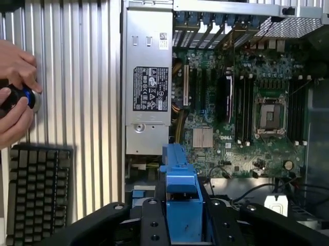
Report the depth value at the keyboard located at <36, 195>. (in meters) Seen from the camera, the keyboard located at <36, 195> lies at a depth of 0.431 meters.
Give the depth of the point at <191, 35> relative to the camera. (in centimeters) The point at <191, 35> is at a depth of 36.7 centimeters.
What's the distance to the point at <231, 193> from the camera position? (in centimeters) The z-distance from the camera to the point at <231, 193> is 47.5 centimeters.
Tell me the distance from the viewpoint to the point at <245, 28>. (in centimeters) The point at <245, 28> appears at a camera distance of 33.6 centimeters.
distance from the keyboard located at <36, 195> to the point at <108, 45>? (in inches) The direct distance between the keyboard located at <36, 195> and the point at <108, 45> works out to 14.3 inches.
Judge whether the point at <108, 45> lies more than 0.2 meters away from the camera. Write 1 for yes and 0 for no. 1
